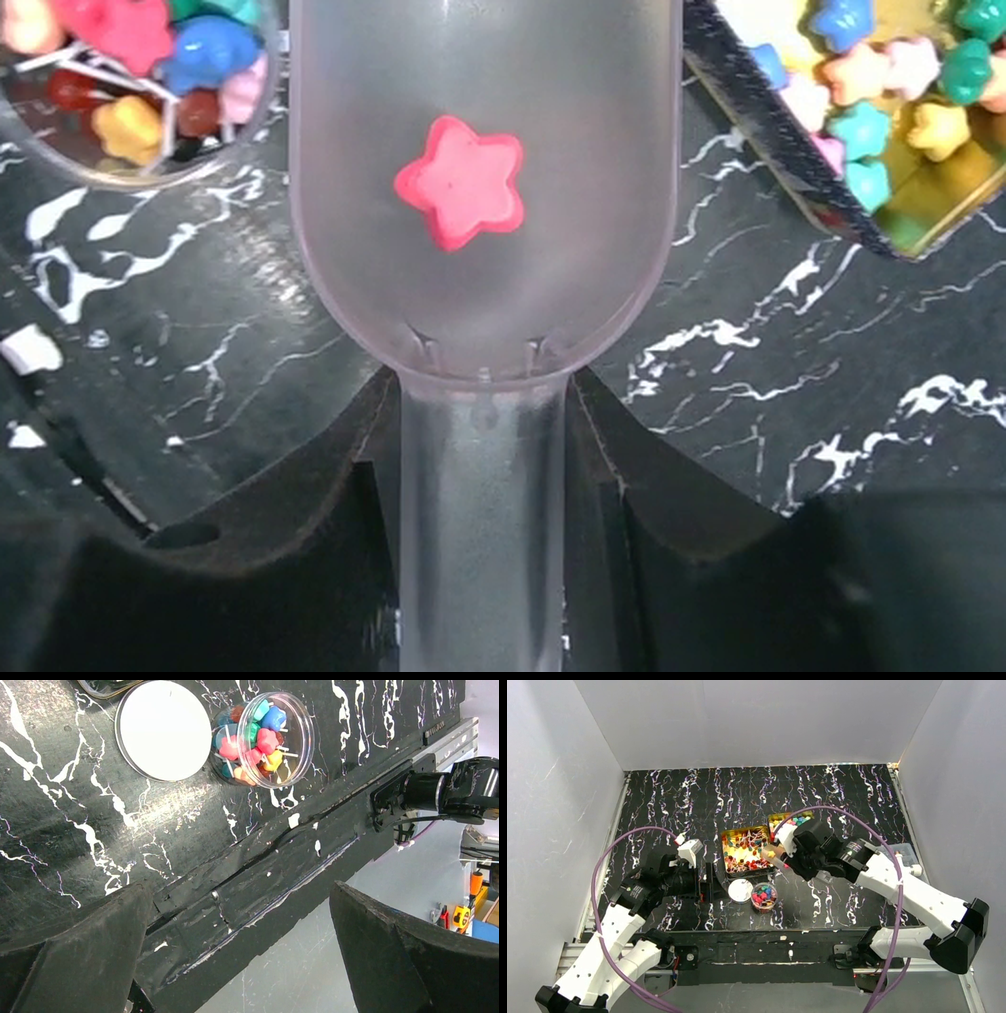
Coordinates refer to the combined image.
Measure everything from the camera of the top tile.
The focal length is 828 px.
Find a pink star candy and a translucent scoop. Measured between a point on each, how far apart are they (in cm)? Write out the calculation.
Pink star candy: at (460, 181), depth ≈ 12.6 cm
Translucent scoop: at (483, 54), depth ≈ 13.0 cm
Difference across the image ≈ 2.1 cm
Depth difference = 13.0 - 12.6 = 0.4 cm
Total distance = √(difference across the image² + depth difference²) = √(2.1² + 0.4²) = 2.1 cm
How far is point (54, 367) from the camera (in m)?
0.309
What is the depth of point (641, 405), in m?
0.346
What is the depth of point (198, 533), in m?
0.074
